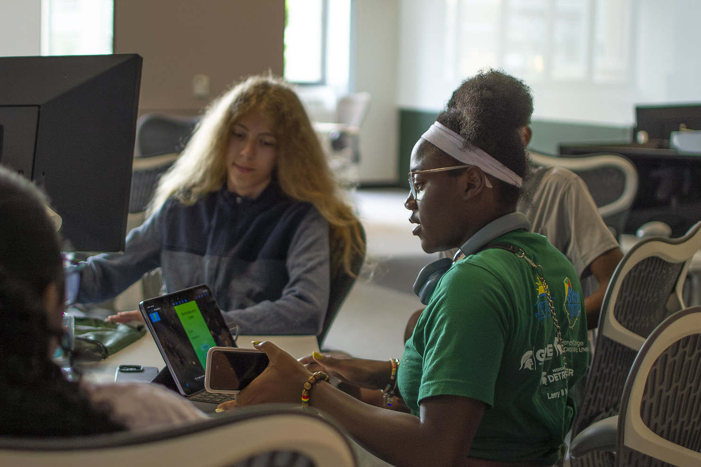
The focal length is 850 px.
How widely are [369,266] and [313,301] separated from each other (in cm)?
32

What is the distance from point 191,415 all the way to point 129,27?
3412 mm

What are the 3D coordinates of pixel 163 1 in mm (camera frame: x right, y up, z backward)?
(-865, 1077, -3919)

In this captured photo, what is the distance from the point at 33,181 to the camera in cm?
150

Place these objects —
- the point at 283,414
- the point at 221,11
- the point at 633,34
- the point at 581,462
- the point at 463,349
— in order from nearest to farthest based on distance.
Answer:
the point at 283,414
the point at 463,349
the point at 581,462
the point at 221,11
the point at 633,34

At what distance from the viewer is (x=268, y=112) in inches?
84.4

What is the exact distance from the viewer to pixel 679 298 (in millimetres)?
2062

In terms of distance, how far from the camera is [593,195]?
315 centimetres

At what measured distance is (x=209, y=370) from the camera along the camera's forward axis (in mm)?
1290

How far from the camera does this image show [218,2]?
4027 mm

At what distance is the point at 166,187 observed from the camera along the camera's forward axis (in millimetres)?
2248

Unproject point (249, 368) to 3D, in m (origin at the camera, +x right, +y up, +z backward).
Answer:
(-0.16, -0.21, -1.30)

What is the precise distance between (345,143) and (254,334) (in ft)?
21.7

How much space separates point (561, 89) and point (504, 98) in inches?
273

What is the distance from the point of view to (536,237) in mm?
1326

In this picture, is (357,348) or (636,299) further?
(357,348)

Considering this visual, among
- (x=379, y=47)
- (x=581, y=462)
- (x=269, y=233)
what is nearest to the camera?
(x=581, y=462)

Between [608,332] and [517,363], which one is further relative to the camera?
[608,332]

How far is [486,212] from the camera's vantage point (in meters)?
1.32

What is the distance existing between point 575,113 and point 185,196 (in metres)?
6.29

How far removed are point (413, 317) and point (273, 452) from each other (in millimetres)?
1122

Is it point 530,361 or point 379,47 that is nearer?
point 530,361

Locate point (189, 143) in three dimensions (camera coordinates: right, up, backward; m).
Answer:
(-0.45, 0.25, -2.35)
